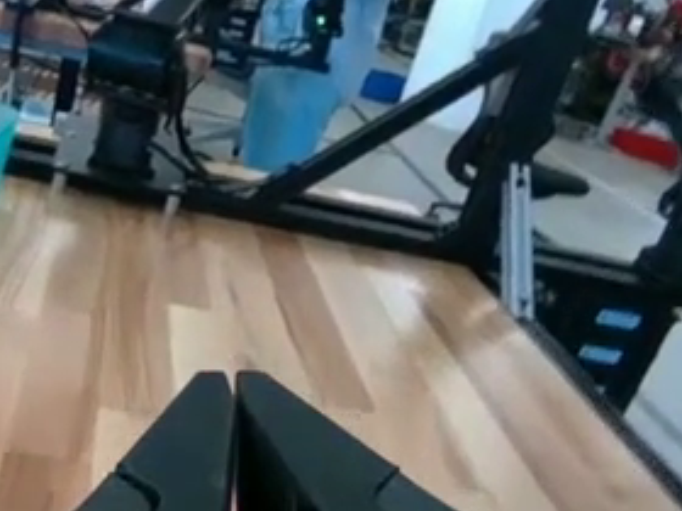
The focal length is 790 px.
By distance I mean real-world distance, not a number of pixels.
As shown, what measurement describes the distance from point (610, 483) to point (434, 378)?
0.409 feet

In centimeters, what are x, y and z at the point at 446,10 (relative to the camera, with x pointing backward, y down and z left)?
(-409.5, -120.1, -49.3)

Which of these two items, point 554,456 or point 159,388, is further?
point 554,456

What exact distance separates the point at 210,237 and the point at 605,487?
0.362 metres

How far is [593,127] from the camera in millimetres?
5303

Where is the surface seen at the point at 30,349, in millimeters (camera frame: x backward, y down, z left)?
(-443, 56, 183)

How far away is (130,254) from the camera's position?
61.1cm

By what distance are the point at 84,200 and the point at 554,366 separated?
0.416 m

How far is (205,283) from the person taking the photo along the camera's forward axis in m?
0.607

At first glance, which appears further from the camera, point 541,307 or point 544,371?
point 541,307

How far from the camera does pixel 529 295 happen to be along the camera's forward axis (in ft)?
2.455

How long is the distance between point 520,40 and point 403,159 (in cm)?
299.8

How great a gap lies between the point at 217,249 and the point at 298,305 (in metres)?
0.101

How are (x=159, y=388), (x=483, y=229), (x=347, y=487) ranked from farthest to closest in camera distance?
(x=483, y=229) → (x=159, y=388) → (x=347, y=487)

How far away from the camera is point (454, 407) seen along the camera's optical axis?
55.1 cm

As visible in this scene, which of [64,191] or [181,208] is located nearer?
[64,191]

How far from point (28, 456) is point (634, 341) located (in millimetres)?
694

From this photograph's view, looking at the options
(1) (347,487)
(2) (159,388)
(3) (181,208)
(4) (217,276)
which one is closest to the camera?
(1) (347,487)

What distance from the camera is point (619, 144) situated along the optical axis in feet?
17.528

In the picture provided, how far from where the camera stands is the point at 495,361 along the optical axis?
25.20 inches

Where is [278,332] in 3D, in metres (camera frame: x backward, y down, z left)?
(-0.568, 0.055, 0.046)

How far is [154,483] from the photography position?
69mm

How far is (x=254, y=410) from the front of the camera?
0.300 feet
